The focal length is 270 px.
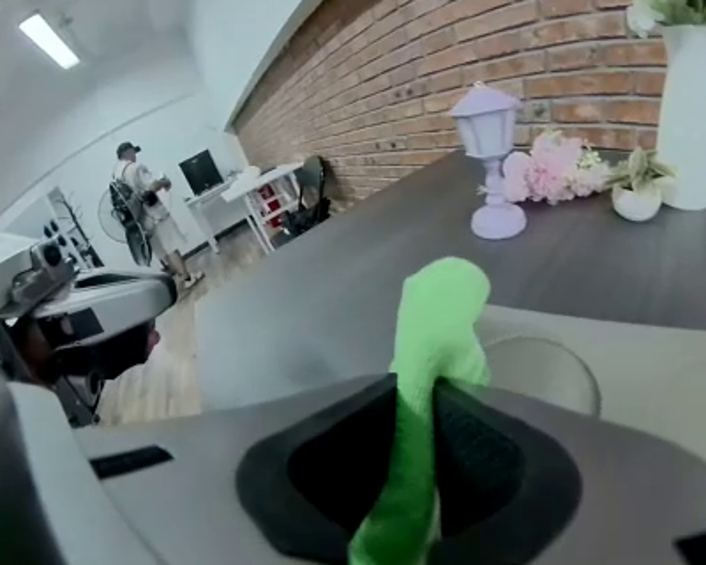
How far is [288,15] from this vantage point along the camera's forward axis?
0.789 m

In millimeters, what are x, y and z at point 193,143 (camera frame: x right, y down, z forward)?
(-2352, -1857, 3362)

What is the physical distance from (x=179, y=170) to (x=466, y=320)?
444.5 cm

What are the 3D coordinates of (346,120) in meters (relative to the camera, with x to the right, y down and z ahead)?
(-0.056, -0.749, 1.125)

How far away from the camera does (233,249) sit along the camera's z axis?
134.67 inches

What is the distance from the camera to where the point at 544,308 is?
0.199m

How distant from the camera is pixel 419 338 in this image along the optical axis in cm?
10.8

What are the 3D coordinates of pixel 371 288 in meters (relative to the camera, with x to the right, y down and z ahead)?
(0.022, 0.008, 0.329)

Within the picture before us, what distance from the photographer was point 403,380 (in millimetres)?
104

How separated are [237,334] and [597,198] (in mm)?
552

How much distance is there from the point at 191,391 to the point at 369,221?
163.8 cm

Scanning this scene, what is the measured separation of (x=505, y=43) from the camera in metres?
0.398

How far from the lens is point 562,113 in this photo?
39.9cm

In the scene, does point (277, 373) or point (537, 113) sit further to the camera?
point (537, 113)

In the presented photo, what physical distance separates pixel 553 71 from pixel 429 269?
62.5 centimetres

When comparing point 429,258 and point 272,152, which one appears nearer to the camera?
point 429,258

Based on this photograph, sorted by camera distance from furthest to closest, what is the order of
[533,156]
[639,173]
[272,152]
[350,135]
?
[272,152], [350,135], [533,156], [639,173]

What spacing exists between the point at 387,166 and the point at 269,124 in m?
1.594

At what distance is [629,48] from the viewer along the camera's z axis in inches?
7.96

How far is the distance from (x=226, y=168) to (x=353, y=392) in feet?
14.298

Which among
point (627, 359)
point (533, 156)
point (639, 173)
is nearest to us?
point (627, 359)

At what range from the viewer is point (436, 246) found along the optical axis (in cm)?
34.4

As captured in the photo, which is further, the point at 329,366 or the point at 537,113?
the point at 537,113
